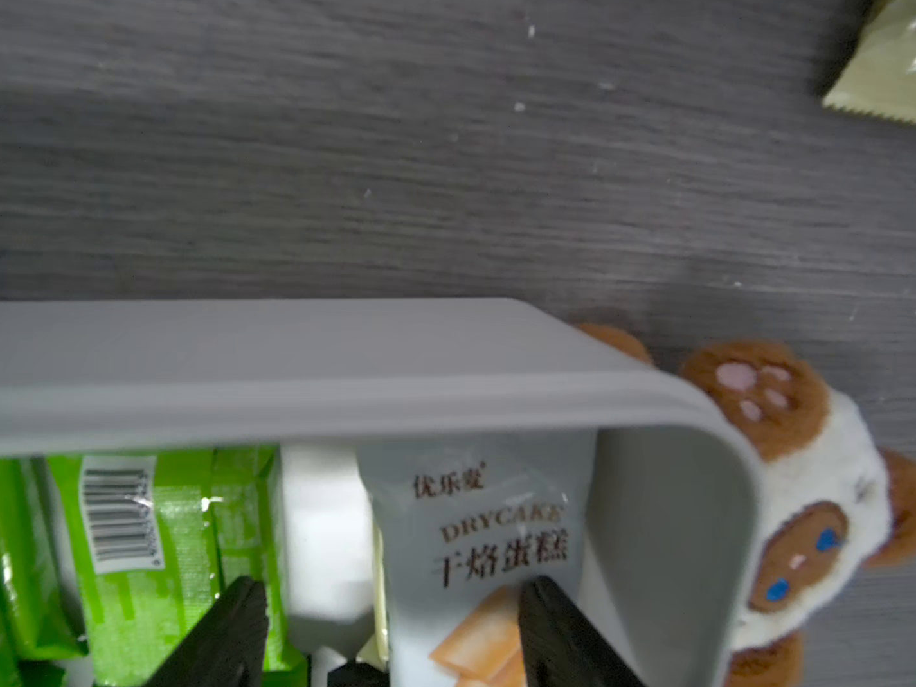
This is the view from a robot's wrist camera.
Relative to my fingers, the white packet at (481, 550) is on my right.
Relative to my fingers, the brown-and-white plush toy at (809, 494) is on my right.
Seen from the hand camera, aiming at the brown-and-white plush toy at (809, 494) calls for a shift up.
